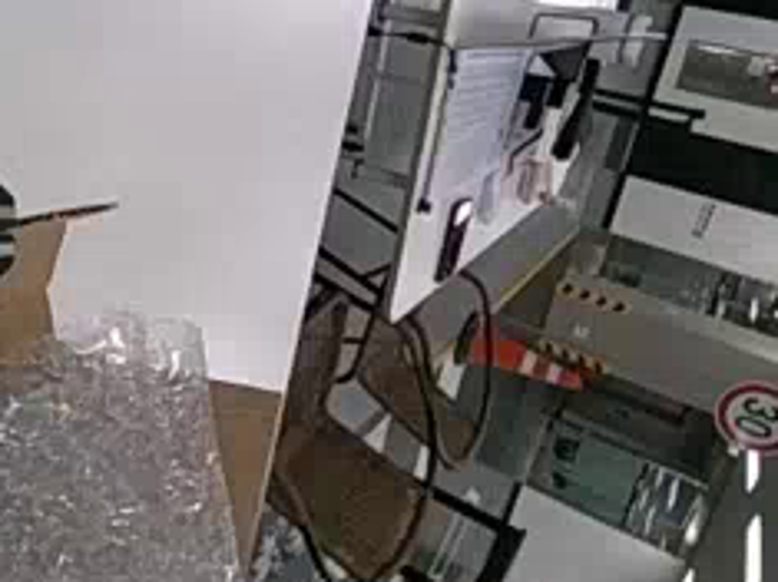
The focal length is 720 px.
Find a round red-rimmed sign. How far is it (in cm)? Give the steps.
Location: (756, 408)
Edges: (748, 449), (773, 384)
Apparent size = √((773 − 748)² + (449 − 384)²) = 70 px
Physical size ≈ 43.2 cm
Distance = focal length × physical size ÷ apparent size = 720 × 43.2 ÷ 70 = 444.3 cm
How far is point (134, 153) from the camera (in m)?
0.39
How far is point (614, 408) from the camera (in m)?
10.37
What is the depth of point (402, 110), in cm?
292.8
